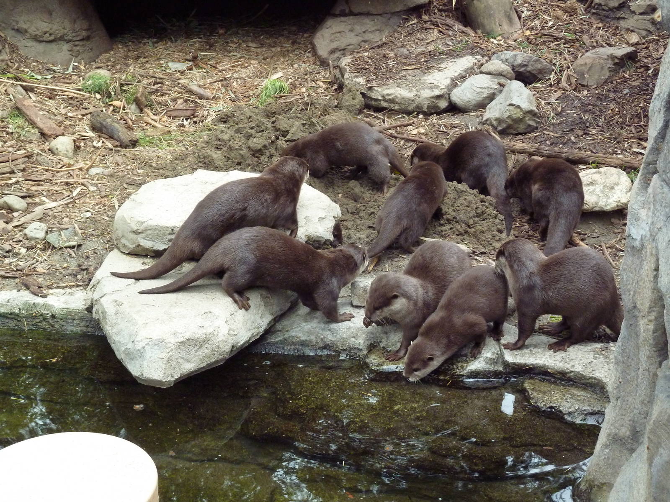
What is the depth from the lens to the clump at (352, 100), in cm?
497.0
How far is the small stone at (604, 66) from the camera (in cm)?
507.6
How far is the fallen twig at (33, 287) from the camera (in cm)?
414.9
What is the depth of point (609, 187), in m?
4.725
